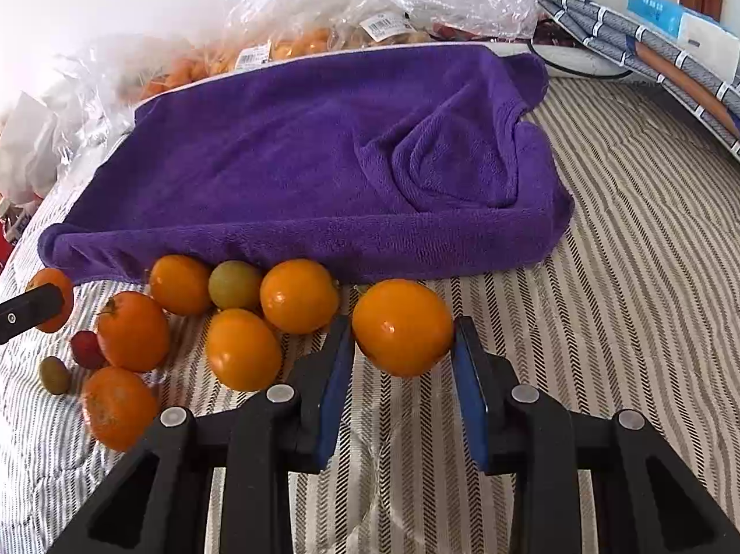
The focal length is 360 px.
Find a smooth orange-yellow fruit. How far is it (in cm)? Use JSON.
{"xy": [402, 327], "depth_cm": 10.1}
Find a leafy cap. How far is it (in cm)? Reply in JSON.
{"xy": [133, 331], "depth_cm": 12.8}
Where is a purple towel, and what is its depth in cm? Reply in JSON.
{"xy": [308, 164], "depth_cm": 22.8}
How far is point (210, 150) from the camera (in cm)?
26.1
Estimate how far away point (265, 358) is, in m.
0.128
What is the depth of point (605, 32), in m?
0.245
